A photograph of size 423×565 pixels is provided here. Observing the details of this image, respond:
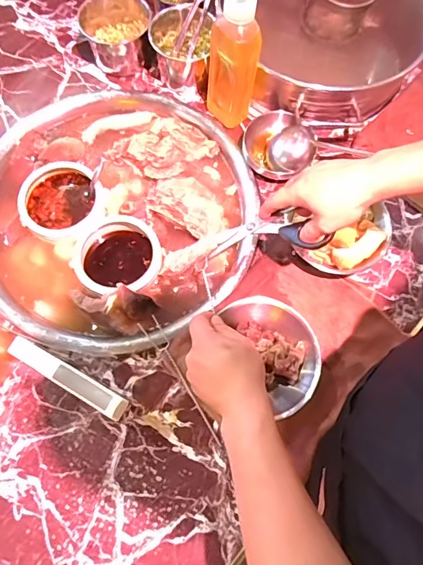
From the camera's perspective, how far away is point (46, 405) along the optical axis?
1.817 ft

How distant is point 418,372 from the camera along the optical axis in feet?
1.19

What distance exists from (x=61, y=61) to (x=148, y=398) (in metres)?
0.61

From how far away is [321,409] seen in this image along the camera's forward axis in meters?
0.57

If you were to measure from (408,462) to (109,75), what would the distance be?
72.5cm

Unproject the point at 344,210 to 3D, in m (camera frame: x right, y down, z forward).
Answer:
(0.147, -0.080, 0.457)

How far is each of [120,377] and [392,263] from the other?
433 millimetres

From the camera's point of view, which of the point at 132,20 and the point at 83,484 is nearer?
the point at 83,484

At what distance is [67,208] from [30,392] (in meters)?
0.28

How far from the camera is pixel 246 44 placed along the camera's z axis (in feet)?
1.79

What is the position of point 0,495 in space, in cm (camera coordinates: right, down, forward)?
(-26.0, 26.1, 52.2)

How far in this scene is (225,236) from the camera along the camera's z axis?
1.925 ft

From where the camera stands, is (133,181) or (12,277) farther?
(133,181)

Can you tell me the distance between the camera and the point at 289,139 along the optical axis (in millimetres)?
631

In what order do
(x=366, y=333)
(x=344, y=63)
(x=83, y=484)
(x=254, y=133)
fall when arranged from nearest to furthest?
(x=83, y=484) → (x=366, y=333) → (x=254, y=133) → (x=344, y=63)

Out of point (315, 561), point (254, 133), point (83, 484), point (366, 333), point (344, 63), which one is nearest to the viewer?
point (315, 561)

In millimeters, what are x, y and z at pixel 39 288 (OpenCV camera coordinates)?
(-253, 8, 612)

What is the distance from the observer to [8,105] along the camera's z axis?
70.1 centimetres

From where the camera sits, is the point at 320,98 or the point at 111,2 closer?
the point at 320,98

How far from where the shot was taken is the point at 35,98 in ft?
2.32

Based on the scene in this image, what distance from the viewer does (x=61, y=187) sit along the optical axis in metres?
0.64

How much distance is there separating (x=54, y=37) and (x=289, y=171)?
515 millimetres

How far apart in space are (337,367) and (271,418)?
212 mm
